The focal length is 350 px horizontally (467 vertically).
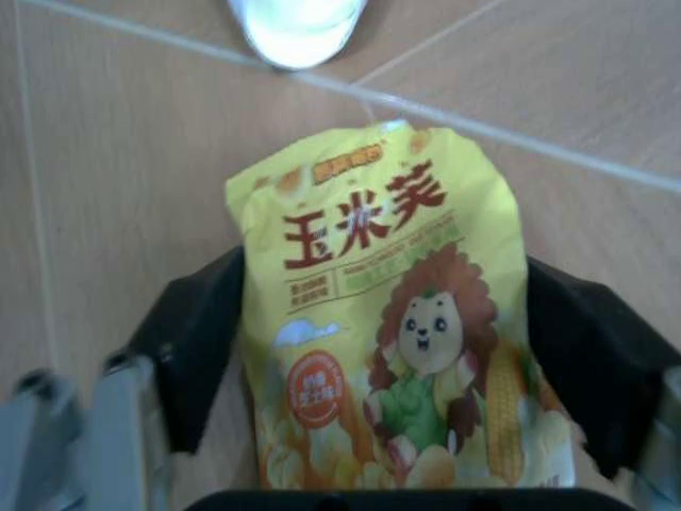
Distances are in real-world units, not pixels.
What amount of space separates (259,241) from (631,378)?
0.11 meters

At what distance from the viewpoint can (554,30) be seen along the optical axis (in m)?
0.17

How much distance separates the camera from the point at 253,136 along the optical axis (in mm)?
174

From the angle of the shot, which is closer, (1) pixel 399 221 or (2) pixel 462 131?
(1) pixel 399 221

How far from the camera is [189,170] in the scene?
0.17 m

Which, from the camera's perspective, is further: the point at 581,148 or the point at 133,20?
the point at 133,20

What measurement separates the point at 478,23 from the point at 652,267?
11.6 centimetres

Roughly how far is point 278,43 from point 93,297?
125 millimetres

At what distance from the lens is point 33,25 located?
212 mm

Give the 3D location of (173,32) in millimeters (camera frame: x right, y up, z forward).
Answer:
(-95, 99, 199)

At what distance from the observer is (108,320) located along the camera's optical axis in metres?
0.16

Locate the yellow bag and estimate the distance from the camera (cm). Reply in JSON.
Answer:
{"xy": [387, 341], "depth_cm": 11.2}

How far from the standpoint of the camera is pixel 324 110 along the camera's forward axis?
0.17 m

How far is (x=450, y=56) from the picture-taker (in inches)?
6.92

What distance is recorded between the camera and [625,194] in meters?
0.15

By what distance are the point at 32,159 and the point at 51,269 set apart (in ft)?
0.18

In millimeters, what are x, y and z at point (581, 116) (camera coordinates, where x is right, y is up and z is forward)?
(113, 50, 160)
